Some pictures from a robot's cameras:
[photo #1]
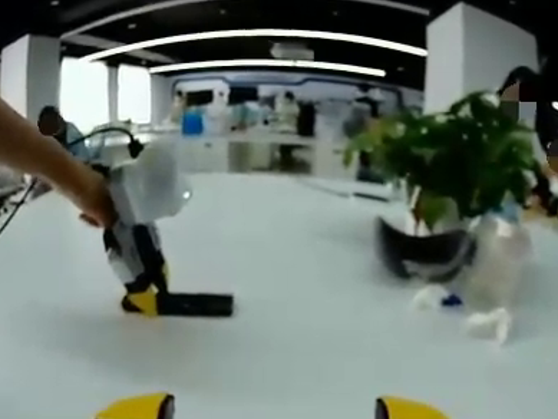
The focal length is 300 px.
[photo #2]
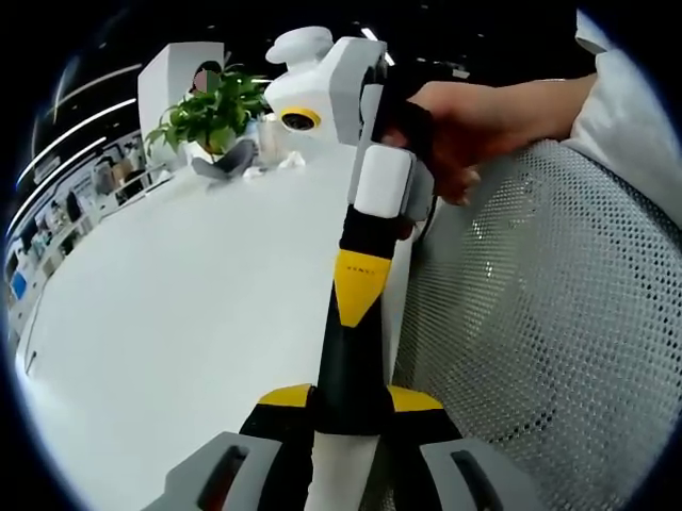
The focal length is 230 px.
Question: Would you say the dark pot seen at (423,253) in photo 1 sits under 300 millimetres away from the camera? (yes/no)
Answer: No

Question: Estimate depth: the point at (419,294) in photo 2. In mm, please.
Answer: Its depth is about 200 millimetres.

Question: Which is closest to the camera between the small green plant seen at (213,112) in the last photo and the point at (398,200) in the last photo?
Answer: That's the point at (398,200) in the last photo.

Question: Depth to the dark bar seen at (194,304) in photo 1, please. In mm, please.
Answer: The dark bar seen at (194,304) in photo 1 sits about 348 millimetres away.

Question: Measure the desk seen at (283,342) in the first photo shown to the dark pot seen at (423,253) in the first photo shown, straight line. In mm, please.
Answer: Around 273 millimetres, point to point.

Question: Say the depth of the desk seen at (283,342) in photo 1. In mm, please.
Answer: The depth is 310 millimetres.

